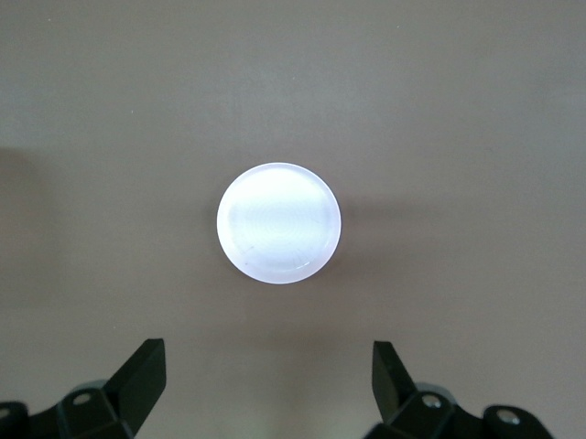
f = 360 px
Estimate the distance between the camera and the point at (x=116, y=287).
(1) 33.9 cm (2) 57.1 cm

(2)

Estimate how far from the lens the point at (x=551, y=421) is.
(1) 38.9 cm (2) 94.9 cm (3) 60.8 cm

(3)

Need depth of the point at (x=408, y=306) from the camera.
(1) 17.7 cm (2) 57.2 cm (3) 31.8 cm (4) 9.9 cm

(2)

What's the distance from my viewpoint to the point at (x=215, y=403)?
(1) 107.8 cm (2) 190.4 cm (3) 61.1 cm

(3)

Range to the point at (x=401, y=145)?
(1) 35.5 cm (2) 52.2 cm

(2)

From this vantage point, how far off is the point at (x=530, y=239)?
(1) 54.7 cm (2) 27.6 cm (3) 108.7 cm

(1)

